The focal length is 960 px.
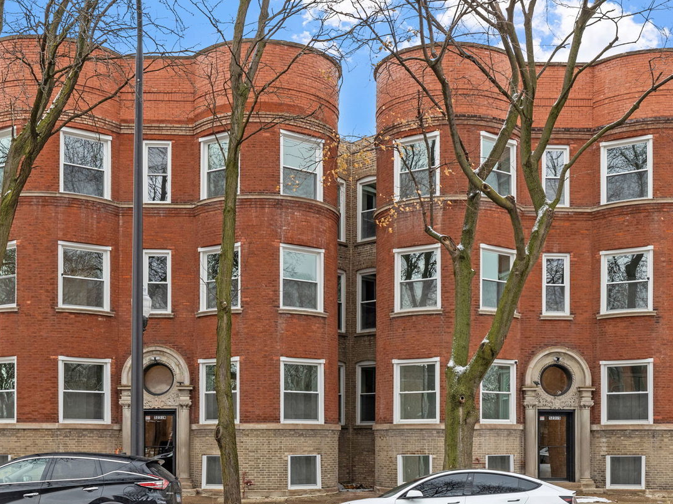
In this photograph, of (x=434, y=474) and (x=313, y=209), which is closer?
(x=434, y=474)

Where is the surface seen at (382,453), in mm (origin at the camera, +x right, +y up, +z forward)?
(1248, -5457, 25811)

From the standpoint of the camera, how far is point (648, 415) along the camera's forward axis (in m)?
25.7

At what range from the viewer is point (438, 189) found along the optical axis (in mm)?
26023

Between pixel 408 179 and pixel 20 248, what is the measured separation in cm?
1043

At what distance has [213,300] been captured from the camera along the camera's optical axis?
2589 cm

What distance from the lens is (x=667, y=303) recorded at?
25.8 meters

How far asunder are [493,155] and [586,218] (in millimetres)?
9536

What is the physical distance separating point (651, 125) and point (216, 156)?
12.1 meters

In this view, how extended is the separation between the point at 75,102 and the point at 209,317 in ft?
22.3

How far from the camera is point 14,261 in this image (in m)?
24.8

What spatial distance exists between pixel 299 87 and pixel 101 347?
875 cm

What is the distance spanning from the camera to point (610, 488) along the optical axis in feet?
85.1

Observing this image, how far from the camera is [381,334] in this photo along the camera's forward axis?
1052 inches

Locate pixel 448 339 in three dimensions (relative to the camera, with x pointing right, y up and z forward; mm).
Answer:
(2938, -2290, 25149)

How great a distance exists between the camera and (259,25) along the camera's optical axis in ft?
65.6

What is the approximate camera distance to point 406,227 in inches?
1035

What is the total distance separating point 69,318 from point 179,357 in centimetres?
307

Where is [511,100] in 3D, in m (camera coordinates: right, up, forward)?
(3.30, 2.85, 18.05)

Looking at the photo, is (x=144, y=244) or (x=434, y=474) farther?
(x=144, y=244)

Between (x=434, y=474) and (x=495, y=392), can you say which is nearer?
(x=434, y=474)
